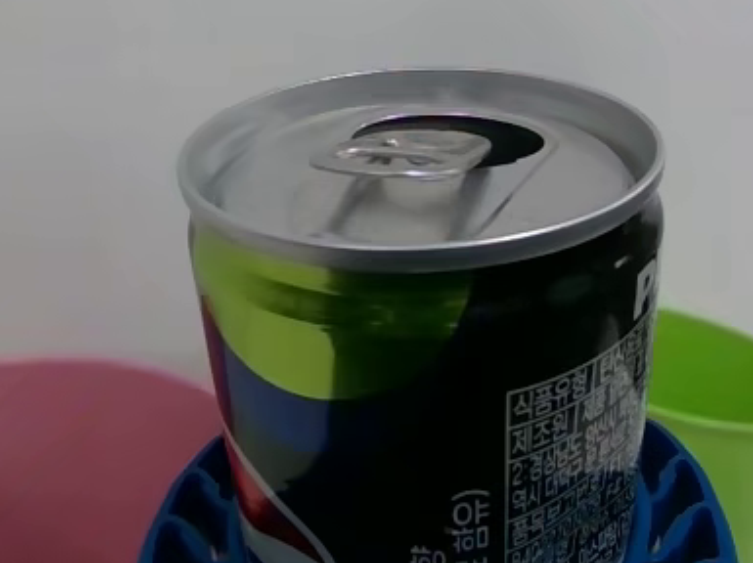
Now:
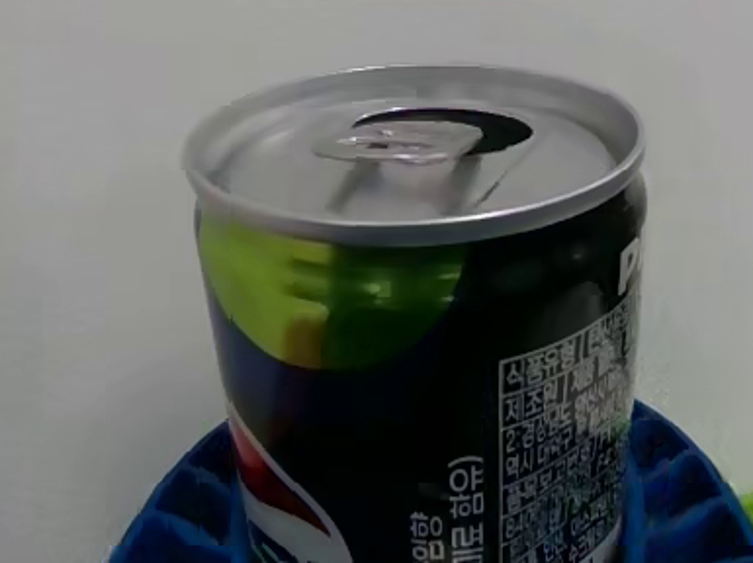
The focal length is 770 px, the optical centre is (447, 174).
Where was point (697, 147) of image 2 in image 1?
[597, 61]
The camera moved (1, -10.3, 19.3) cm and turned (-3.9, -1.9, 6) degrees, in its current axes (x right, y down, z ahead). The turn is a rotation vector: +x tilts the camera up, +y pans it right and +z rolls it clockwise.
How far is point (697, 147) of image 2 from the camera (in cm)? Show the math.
Match in image 1: (597, 61)
Lens distortion: small
Corrected for the turn = (597, 61) rotated by (3.9, 1.9, -6) degrees = (610, -11)
Parallax in y = -11 - 147 = -158 px
Pixels from centre = -11 - 174 = -185 px
Depth = (focal length * move down - pixels from centre * move ahead) / parallax = (770 * (-10.3) - (-185) * 19.3) / (-158) = (-7931 - (-3570.5)) / (-158) = -4360.5 / (-158) = 27.6 cm
